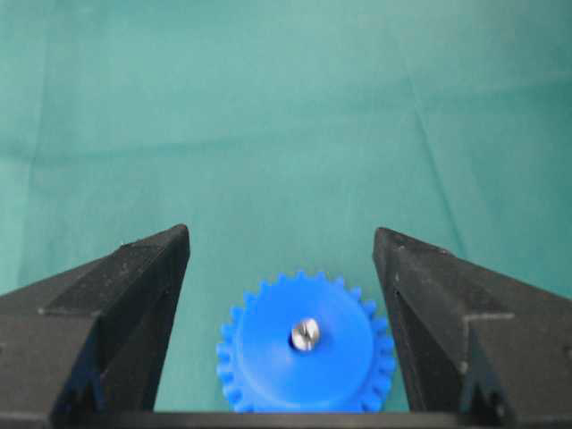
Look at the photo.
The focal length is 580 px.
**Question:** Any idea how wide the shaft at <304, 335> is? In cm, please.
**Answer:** Roughly 1.3cm.

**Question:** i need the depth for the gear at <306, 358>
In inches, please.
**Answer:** Maybe 9.5in.

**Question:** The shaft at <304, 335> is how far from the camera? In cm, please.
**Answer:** I'd say 23.8cm.

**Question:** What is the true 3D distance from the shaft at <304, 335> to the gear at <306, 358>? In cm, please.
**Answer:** It comes to 1.0cm.

